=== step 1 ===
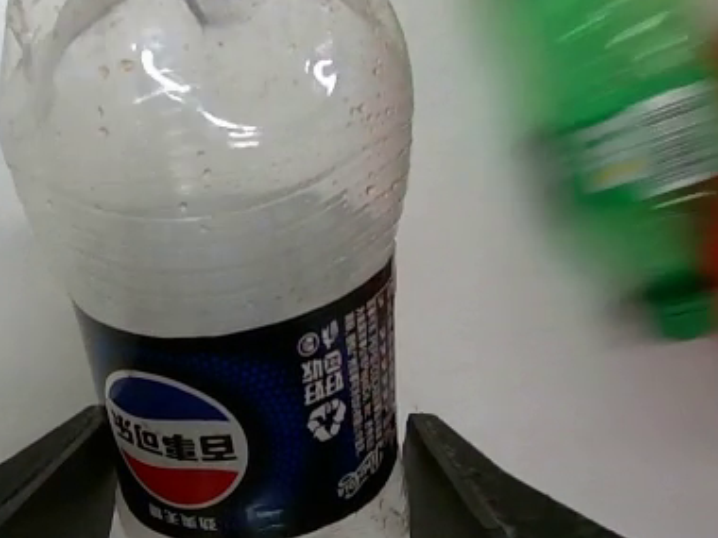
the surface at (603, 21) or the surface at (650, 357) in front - the surface at (603, 21)
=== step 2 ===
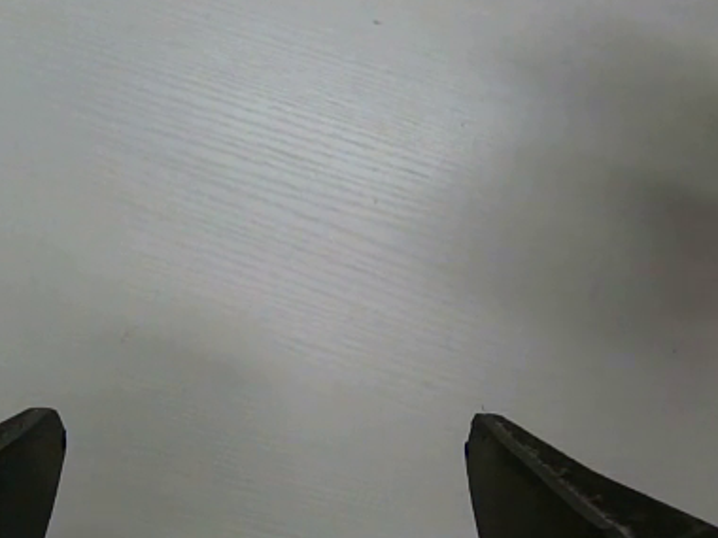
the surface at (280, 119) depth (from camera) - 35.2 centimetres
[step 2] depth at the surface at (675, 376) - 39.1 centimetres
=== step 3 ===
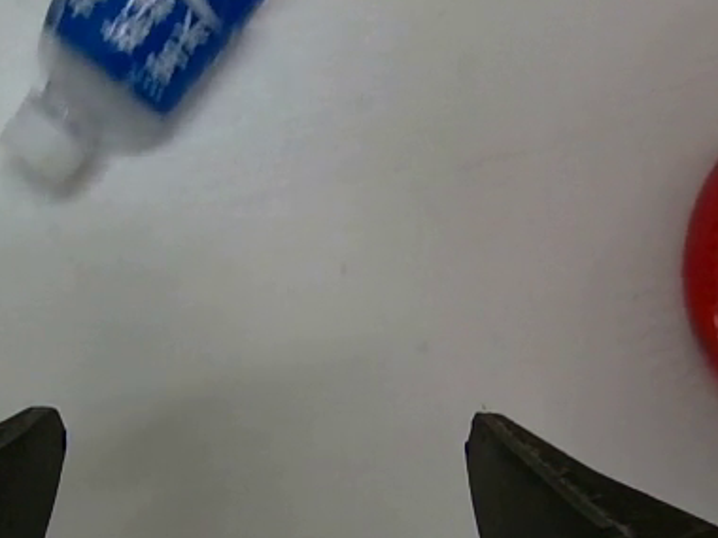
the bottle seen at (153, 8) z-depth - 26.8 centimetres
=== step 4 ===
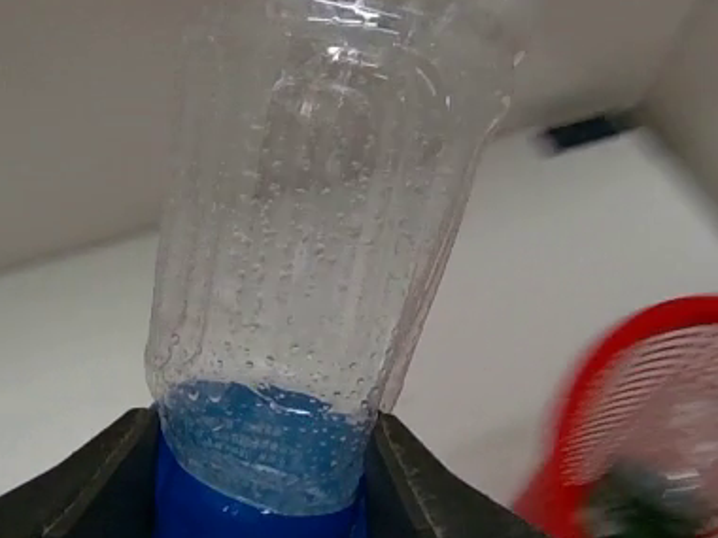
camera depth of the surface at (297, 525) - 11.9 centimetres
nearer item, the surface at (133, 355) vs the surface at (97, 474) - the surface at (97, 474)
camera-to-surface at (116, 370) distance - 51.3 centimetres
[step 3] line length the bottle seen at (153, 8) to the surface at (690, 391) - 31.8 centimetres
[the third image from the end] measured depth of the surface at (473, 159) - 37.2 centimetres
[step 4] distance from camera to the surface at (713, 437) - 45.1 centimetres
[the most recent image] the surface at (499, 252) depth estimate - 64.6 centimetres
